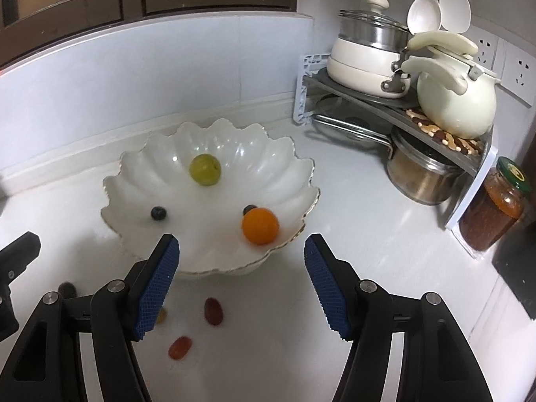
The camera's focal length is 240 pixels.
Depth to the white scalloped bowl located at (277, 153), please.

37.4 centimeters

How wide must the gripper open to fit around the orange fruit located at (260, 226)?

4.6 centimeters

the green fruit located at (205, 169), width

5.0 centimeters

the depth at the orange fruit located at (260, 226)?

27.3 centimeters

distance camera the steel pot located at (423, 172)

31.1 centimeters

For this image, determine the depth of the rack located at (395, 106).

33.8 centimeters

